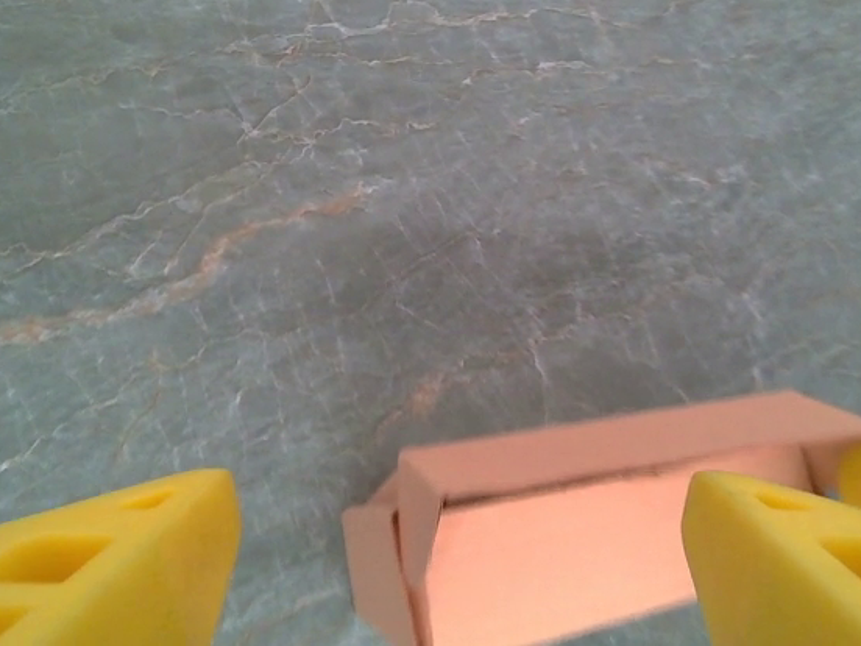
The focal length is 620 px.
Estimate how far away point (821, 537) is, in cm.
7.0
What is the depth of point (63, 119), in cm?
26.9
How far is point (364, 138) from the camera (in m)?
0.31
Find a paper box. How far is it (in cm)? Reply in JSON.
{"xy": [570, 537], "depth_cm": 18.3}
